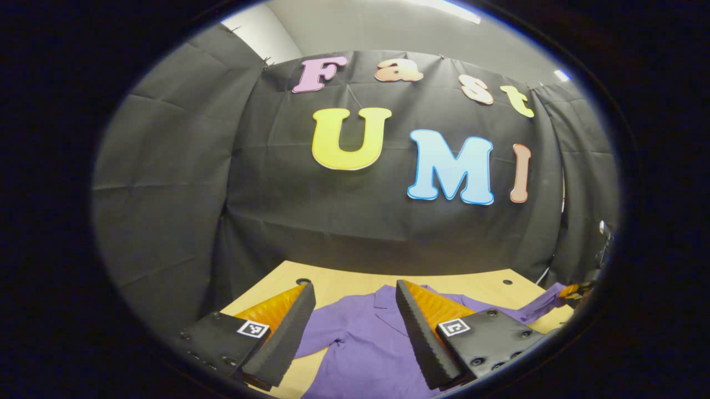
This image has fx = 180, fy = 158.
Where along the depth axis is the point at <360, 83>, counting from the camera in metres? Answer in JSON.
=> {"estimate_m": 0.705}
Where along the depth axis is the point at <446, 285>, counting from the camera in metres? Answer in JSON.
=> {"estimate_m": 0.602}
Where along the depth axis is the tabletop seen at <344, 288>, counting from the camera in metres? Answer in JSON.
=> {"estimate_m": 0.581}
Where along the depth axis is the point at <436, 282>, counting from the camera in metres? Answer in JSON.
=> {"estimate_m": 0.630}
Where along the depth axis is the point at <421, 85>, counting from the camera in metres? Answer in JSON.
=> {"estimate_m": 0.641}
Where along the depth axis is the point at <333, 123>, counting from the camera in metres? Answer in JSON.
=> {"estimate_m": 0.722}
